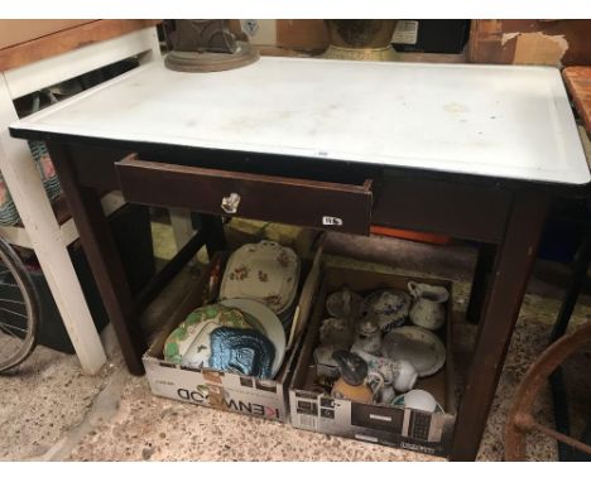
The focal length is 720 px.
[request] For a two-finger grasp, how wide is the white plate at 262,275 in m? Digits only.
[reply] 0.18
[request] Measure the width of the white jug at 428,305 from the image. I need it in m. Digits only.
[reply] 0.12
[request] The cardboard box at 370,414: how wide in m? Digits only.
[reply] 0.38
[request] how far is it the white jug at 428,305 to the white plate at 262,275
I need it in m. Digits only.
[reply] 0.41
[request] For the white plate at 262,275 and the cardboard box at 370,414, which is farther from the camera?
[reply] white plate
